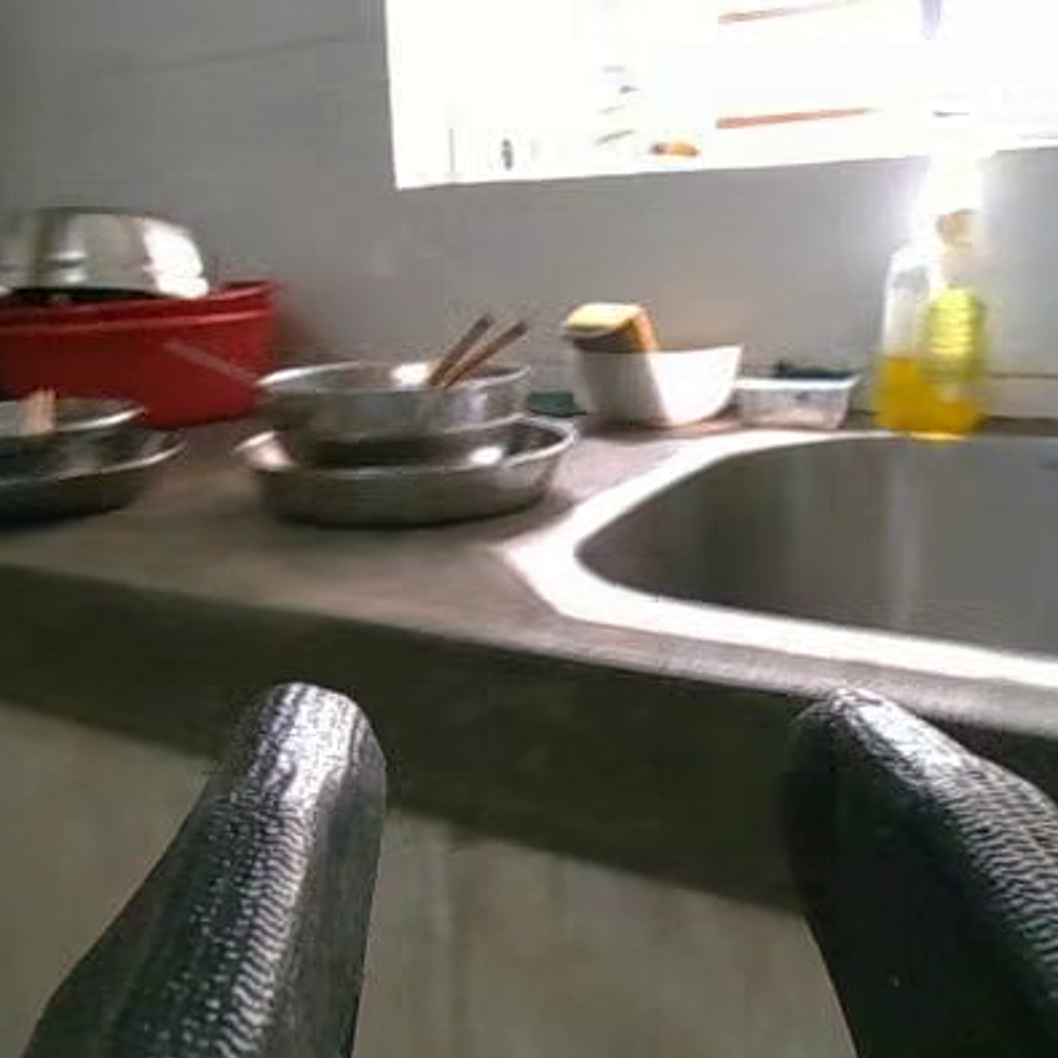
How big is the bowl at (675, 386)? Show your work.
True span ≈ 11.5 cm
Edge pixels: (577, 390), (733, 384)
Span in pixels = √((733 − 577)² + (390 − 384)²) = 156 px
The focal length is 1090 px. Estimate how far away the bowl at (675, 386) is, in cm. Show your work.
Distance = focal length × true span ÷ span in pixels = 1090 × 11.5 ÷ 156 = 80.4 cm
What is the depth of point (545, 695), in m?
0.374
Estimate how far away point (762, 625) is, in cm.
38.7
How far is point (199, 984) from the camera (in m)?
0.060
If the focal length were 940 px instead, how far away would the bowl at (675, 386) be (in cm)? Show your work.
Distance = focal length × true span ÷ span in pixels = 940 × 11.5 ÷ 156 = 69.3 cm
